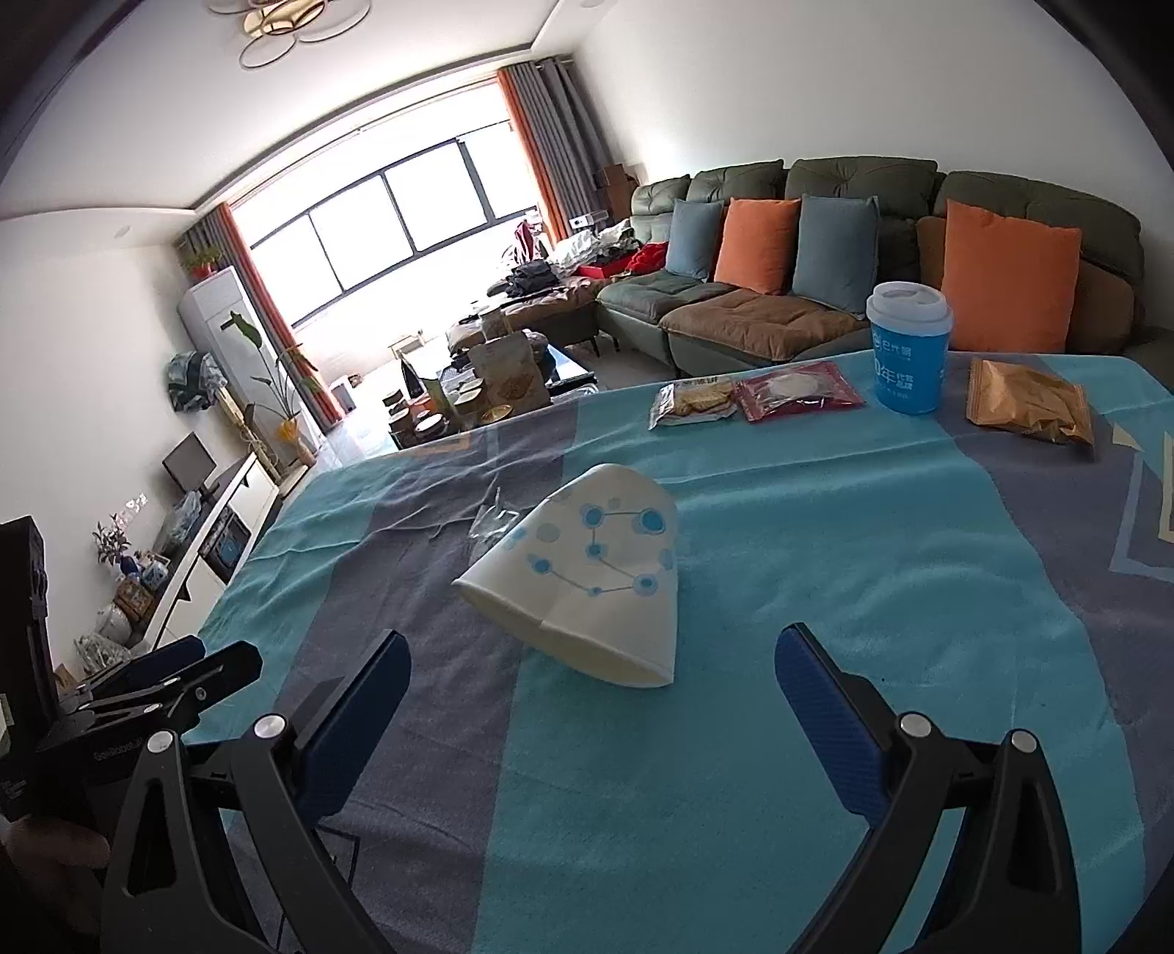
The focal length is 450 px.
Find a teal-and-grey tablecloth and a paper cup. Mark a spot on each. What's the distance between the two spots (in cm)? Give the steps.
Teal-and-grey tablecloth: pixel (844, 588), depth ≈ 17.1 cm
Paper cup: pixel (588, 580), depth ≈ 16.9 cm
Gap in the image plane ≈ 11.1 cm
Depth gap = 17.1 - 16.9 = 0.2 cm
Distance = √(gap in the image plane² + depth gap²) = √(11.1² + 0.2²) = 11.1 cm
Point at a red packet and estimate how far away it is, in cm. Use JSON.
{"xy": [800, 390], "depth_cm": 28.5}
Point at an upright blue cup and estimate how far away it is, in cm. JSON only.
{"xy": [908, 346], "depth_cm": 21.0}
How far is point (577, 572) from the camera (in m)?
0.17
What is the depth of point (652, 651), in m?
0.16
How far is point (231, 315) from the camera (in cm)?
226.7
